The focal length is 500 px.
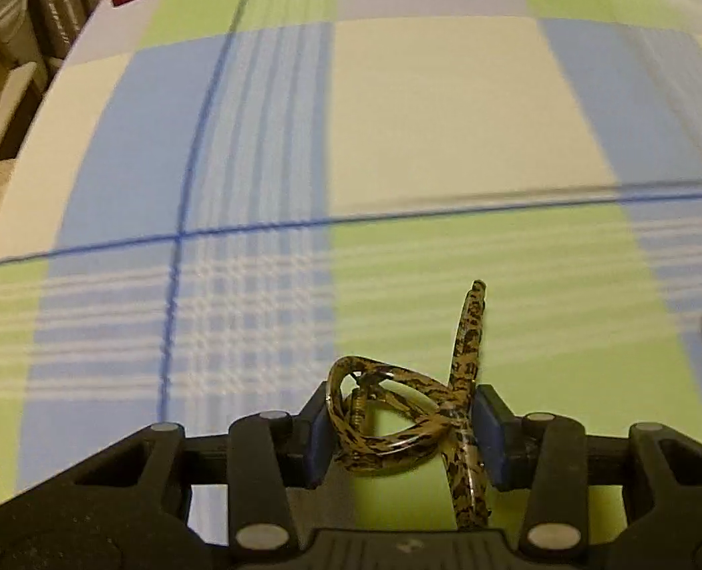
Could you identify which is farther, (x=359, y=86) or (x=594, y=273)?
(x=359, y=86)

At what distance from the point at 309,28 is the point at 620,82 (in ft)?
0.679

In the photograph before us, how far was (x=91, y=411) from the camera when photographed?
0.599ft

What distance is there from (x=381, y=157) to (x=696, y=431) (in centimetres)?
19.1

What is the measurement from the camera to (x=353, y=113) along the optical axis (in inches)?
10.04

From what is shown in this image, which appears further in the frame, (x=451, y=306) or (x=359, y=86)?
(x=359, y=86)

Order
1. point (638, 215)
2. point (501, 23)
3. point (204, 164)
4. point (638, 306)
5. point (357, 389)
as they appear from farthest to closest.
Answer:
point (501, 23) > point (204, 164) > point (638, 215) > point (638, 306) > point (357, 389)

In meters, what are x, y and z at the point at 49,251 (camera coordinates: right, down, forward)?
(-0.158, -0.016, 0.224)

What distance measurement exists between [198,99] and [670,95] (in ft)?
0.975

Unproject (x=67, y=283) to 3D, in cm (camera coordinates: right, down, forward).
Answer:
(-13.8, 0.0, 21.4)

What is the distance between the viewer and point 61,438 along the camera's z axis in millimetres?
176

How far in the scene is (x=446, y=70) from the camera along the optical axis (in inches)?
10.69

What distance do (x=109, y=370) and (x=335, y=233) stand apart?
11.6 centimetres

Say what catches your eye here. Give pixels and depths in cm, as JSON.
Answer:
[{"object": "checked cloth", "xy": [419, 116], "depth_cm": 25.2}, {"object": "leopard-print hair clip", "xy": [398, 417], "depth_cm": 16.3}]

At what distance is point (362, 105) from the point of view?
25.8 cm

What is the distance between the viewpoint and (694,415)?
0.162m

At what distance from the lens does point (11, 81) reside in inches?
35.70

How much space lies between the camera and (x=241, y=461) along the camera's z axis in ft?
0.277
